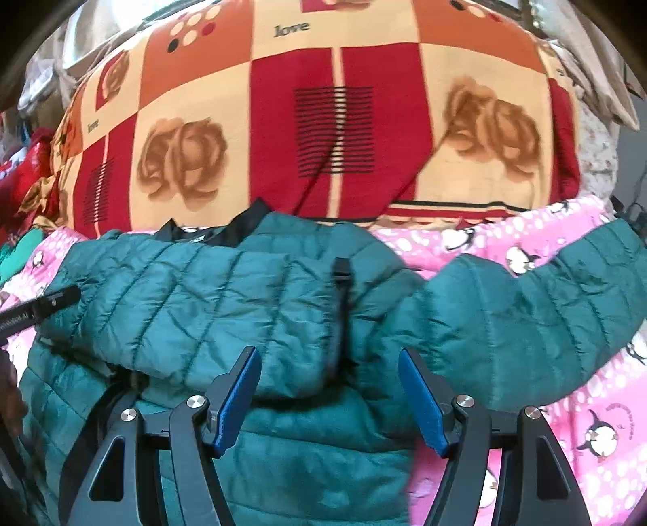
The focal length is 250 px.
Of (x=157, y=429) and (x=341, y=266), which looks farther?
(x=341, y=266)

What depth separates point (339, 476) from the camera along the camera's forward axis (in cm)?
11.4

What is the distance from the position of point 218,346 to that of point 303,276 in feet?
0.298

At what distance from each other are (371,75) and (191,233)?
0.340 m

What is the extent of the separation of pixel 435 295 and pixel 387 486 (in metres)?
0.131

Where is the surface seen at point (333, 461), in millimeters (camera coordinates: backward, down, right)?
(-121, 102, 5)

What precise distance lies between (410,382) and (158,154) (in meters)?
0.473

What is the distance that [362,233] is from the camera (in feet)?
0.844

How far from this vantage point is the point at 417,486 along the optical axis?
0.391ft

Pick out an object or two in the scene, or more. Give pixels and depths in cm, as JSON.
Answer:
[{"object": "jacket", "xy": [202, 303], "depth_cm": 18.7}]

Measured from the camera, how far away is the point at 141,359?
143mm

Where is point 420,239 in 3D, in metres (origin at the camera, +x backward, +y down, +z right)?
(-0.296, -0.060, 0.119)

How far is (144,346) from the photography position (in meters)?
0.147

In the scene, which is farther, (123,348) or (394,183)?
(394,183)

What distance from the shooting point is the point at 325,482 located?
11.1cm

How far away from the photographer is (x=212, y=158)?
12.25 inches

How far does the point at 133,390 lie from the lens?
0.462 feet

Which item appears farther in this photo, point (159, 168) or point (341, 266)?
point (159, 168)
